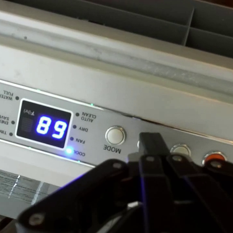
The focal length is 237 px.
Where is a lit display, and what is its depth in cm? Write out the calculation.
Position in the image: (44, 124)
Edges: (18, 117), (68, 130)
Size in the image = √((68 - 18)² + (130 - 117)²) = 52 px
Actual size ≈ 4.1 cm
Depth = focal length · actual size / size in the image = 237 · 4.1 / 52 = 18.7 cm
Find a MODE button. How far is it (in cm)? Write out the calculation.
Position in the image: (115, 135)
Edges: (105, 135), (125, 135)
Size in the image = 125 - 105 = 20 px
Actual size ≈ 1.5 cm
Depth = focal length · actual size / size in the image = 237 · 1.5 / 20 = 17.8 cm
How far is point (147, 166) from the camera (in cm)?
12.0
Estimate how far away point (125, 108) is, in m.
0.179
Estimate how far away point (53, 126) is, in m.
0.187
